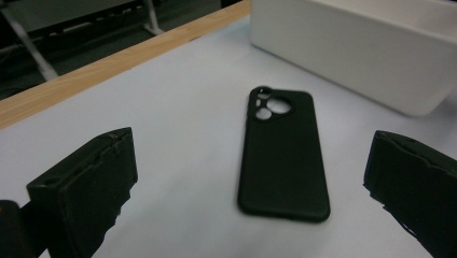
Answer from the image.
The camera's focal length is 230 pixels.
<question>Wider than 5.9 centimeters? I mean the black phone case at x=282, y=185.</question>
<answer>yes</answer>
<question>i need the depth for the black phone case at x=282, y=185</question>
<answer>0.206 meters or so.</answer>
